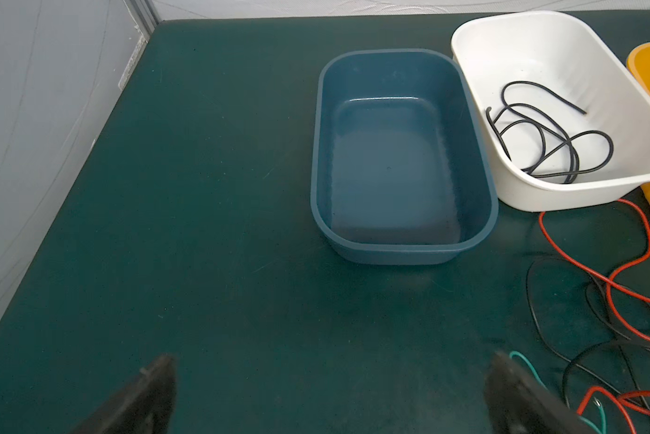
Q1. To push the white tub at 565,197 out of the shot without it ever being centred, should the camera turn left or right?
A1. Left.

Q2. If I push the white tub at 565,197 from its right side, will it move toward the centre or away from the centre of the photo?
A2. Toward the centre.

